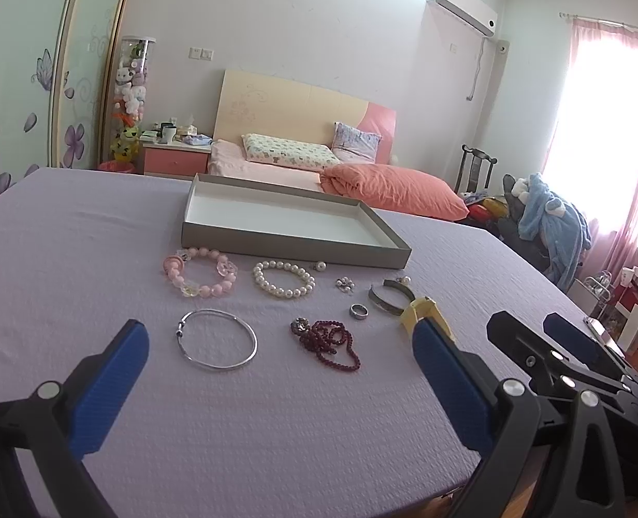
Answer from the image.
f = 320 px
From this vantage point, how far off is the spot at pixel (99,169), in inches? 64.8
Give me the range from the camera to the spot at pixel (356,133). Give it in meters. 2.358
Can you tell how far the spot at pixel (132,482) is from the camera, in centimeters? 13.0
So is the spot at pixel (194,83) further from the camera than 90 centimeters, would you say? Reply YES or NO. YES
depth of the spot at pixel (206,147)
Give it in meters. 1.927
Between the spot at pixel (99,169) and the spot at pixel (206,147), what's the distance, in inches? 29.7
